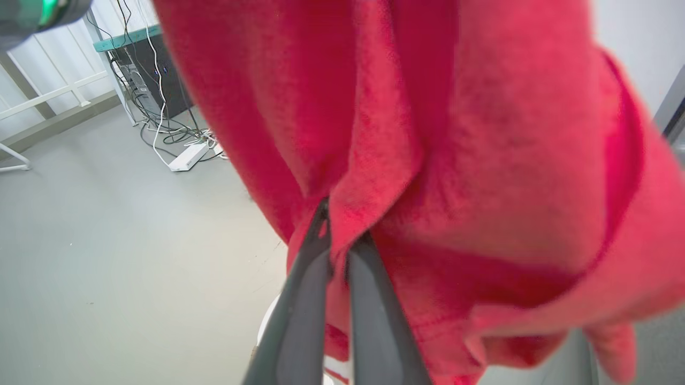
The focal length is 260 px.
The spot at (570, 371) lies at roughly 423 millimetres from the camera.
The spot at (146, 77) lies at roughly 1511 millimetres from the camera.
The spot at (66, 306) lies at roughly 675 millimetres from the camera.
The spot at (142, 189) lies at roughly 1089 millimetres from the camera.
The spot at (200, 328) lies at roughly 584 millimetres from the camera.
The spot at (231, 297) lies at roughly 635 millimetres from the camera.
